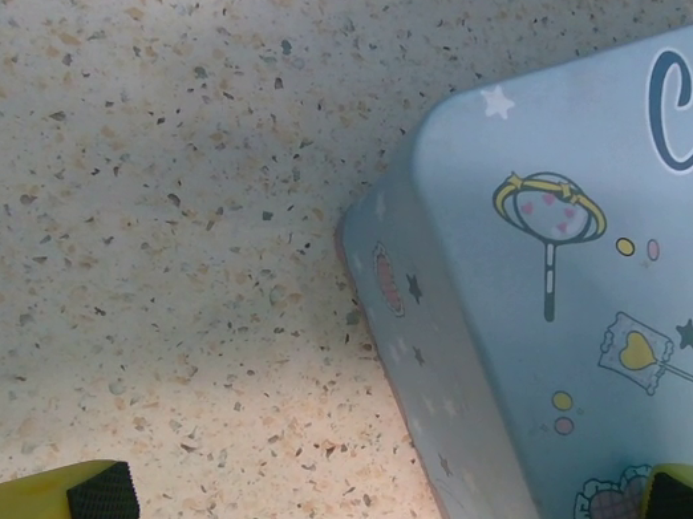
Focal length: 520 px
Question: Calculate the end-effector-frame translation, excluding approach, that aligns the gripper with the pale blue tin box at (572, 251).
[A] 3.3cm to the left, 3.9cm up
[B] 3.3cm to the right, 3.9cm up
[C] 3.3cm to the left, 3.9cm down
[D] 3.3cm to the right, 3.9cm down
Answer: B

Question: Along the approach direction, how far must the gripper still advance to reach the pale blue tin box at (572, 251)?
[A] 5.0cm
[B] 1.8cm
[C] 3.0cm
Answer: B

